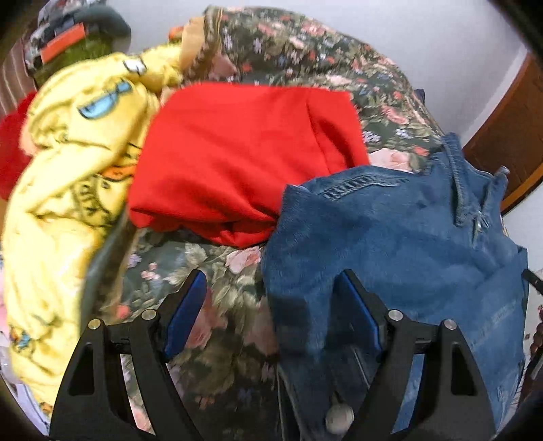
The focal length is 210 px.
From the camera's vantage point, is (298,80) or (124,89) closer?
(124,89)

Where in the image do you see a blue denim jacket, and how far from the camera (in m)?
(400, 258), 0.126 m

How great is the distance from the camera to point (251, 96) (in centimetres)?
22.9

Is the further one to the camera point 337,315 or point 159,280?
point 159,280

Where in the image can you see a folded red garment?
(238, 153)

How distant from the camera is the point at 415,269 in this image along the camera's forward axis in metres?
0.123

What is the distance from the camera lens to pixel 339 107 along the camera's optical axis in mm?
181

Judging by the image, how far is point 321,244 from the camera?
0.114 meters

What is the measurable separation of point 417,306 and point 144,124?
1.094ft

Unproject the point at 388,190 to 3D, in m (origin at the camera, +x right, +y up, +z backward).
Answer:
(0.094, 0.023, -0.151)

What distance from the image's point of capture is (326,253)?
0.377 feet

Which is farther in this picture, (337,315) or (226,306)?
(226,306)

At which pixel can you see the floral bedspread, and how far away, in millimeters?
(210, 268), 170 millimeters

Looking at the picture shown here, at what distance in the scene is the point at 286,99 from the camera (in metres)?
0.223

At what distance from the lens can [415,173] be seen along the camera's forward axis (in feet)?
0.523

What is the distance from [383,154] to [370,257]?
138 millimetres

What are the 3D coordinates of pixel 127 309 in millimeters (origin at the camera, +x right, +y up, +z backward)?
(-137, -85, -149)

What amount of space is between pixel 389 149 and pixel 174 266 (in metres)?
0.260

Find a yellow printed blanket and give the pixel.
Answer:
(64,190)

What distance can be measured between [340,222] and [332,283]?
0.035 metres

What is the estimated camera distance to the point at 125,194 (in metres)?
0.173
